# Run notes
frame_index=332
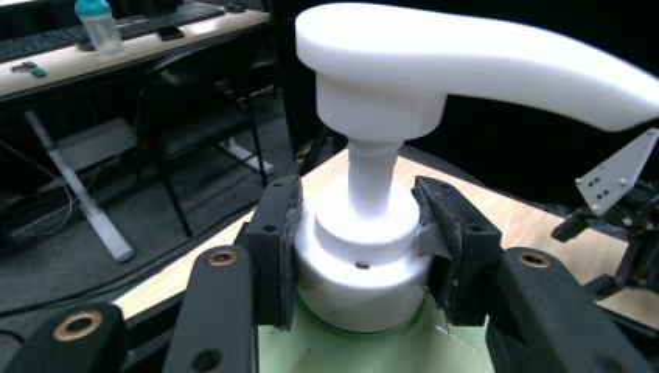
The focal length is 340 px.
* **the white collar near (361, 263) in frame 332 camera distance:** 8.3 cm
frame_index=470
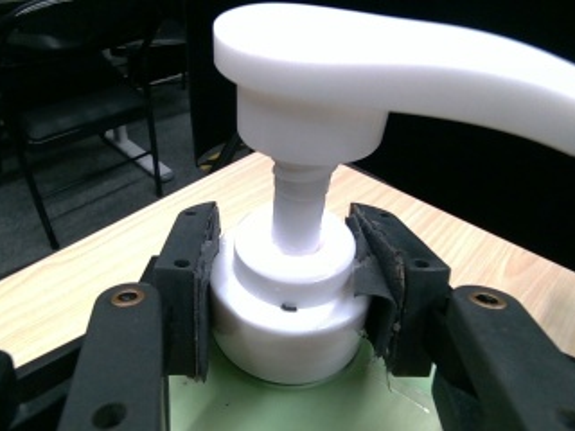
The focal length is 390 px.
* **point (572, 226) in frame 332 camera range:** 42.0 cm
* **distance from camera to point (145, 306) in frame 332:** 44.6 cm
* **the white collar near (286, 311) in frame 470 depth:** 8.3 cm
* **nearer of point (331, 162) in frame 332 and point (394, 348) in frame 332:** point (394, 348) in frame 332
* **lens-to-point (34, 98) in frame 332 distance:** 83.1 cm
